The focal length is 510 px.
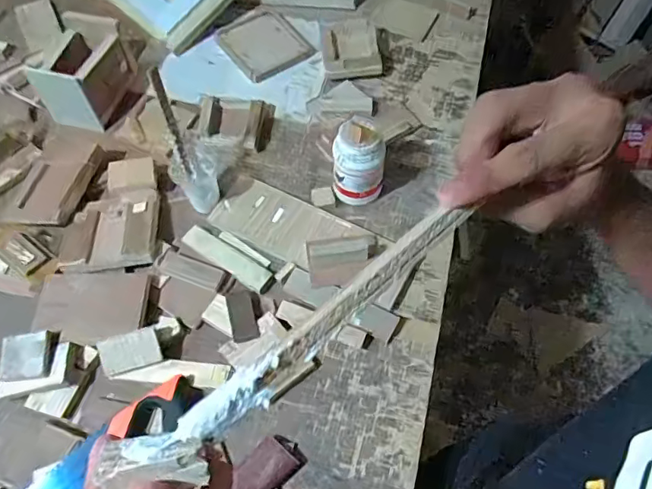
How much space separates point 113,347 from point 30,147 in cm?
42.8

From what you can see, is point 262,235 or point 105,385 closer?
point 105,385

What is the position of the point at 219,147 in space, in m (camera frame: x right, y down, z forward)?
(-0.184, -0.167, 0.889)

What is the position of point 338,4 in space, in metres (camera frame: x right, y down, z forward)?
(0.028, -0.516, 1.109)

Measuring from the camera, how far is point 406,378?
69.7 cm

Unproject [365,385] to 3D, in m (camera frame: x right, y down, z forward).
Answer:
(0.054, 0.195, 0.693)

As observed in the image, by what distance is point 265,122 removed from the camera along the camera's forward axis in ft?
3.047

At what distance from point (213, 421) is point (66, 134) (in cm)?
86.2

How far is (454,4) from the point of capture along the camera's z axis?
1.075 metres

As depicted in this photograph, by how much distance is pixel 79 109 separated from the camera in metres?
0.911

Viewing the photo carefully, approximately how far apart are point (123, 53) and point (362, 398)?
0.754m

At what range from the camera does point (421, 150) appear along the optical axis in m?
0.896

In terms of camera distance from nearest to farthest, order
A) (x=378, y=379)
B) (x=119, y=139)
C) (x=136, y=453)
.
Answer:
(x=136, y=453), (x=378, y=379), (x=119, y=139)

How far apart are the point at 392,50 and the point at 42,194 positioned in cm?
69.5

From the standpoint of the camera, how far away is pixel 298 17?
3.576 ft

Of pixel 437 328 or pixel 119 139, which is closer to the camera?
pixel 437 328

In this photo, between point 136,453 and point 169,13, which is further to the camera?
point 169,13

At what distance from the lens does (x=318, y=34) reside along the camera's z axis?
3.484 ft

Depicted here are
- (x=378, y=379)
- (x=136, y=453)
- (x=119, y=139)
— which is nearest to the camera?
(x=136, y=453)

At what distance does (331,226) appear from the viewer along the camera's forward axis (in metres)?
0.794

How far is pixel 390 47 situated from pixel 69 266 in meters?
0.719

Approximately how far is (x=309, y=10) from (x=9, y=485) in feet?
3.253

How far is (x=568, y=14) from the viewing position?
1032 millimetres
